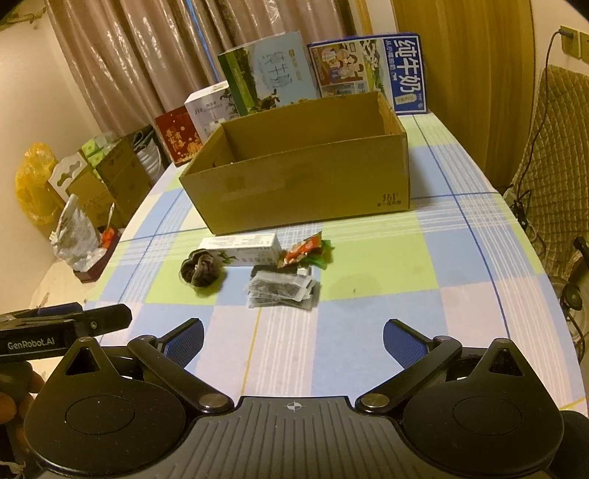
Q1. the depth at the point at (424,174) in m? Round it. Tell me briefly.
A1. About 0.45 meters.

Q2. the point at (452,263) further from lens than the point at (247,44)
True or false?
A2. False

Q3. What distance is the point at (461,57) from the camera at in m? Round it. Tell me briefly.
A3. 0.54 meters, roughly.

Q4. Estimate the distance between the camera and the point at (156,228). Give it in m. Round it. Tell me briefly.
A4. Maybe 0.56 meters.

Q5. Estimate the true distance between the point at (156,228) and the point at (452,263). Give it in m. Round it. Tell me briefly.
A5. approx 0.58 meters

Q6. Can you tell if the point at (280,59) is closer to the camera than the point at (137,124)? True or false?
A6. True

Q7. What distance is there between the point at (461,57) and the point at (137,124) in m? Round it. Tell me briefly.
A7. About 1.94 meters.

